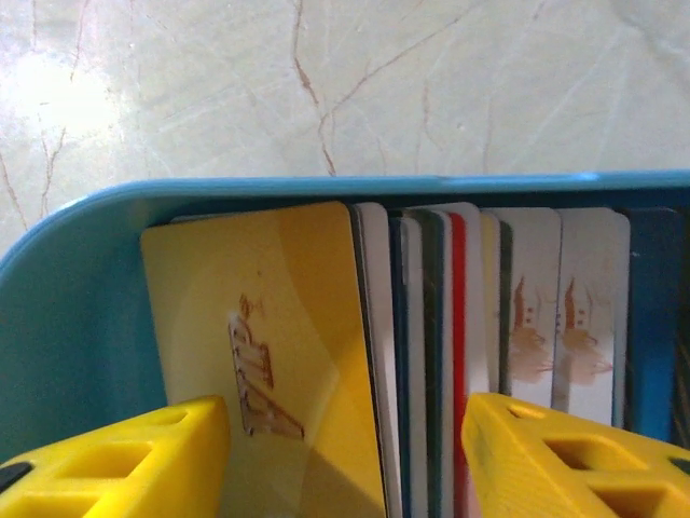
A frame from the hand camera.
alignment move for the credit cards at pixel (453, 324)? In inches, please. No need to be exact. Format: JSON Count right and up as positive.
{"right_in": 1, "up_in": 1}
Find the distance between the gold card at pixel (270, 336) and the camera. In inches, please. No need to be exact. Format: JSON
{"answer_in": 4}
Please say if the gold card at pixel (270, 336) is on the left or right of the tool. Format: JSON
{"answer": "left"}
